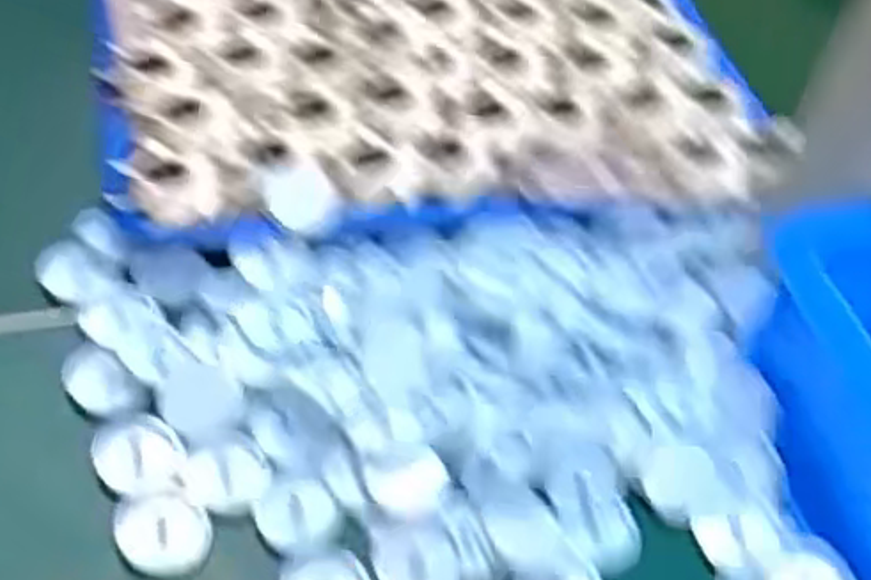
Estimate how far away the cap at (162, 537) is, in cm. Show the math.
Opposite edges: (112, 537), (212, 537)
Physical span ≈ 3.6 cm
Span in pixels = 212 − 112 = 100 px
Focal length ≈ 1160 px
Depth = focal length × physical span ÷ span in pixels = 1160 × 3.6 ÷ 100 = 41.8 cm
